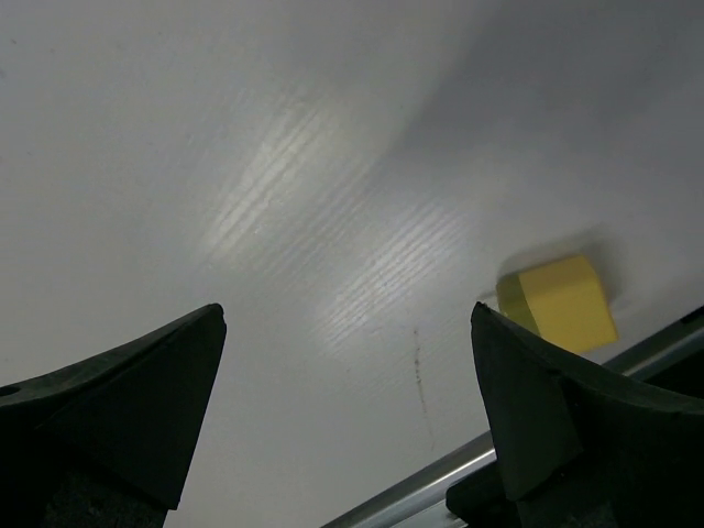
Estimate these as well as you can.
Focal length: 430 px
Query: Side of the yellow charger block with respect to the end effector: left or right?
Result: Right.
Query: How far does the hand need to go straight ahead to be even with the yellow charger block in cm? A rough figure will do.
Result: About 3 cm.
